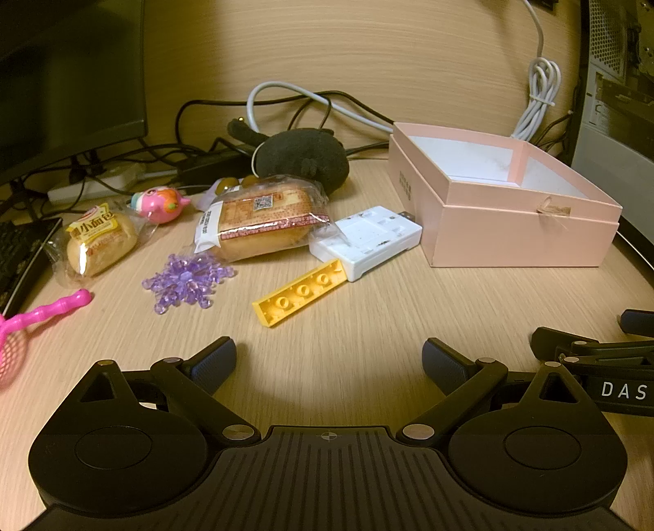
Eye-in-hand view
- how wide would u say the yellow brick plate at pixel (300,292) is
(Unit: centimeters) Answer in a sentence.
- For the yellow brick plate at pixel (300,292), the width is 1.8 centimetres.
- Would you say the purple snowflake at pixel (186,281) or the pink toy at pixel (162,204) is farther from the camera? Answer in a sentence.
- In this photo, of the purple snowflake at pixel (186,281) and the pink toy at pixel (162,204), the more distant one is the pink toy.
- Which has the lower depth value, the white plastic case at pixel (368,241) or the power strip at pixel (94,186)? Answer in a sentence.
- When the white plastic case at pixel (368,241) and the power strip at pixel (94,186) are compared by distance to the camera, the closer is the white plastic case.
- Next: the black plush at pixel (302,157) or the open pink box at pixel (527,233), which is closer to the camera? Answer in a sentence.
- Of the two, the black plush at pixel (302,157) and the open pink box at pixel (527,233), the one nearest the camera is the open pink box.
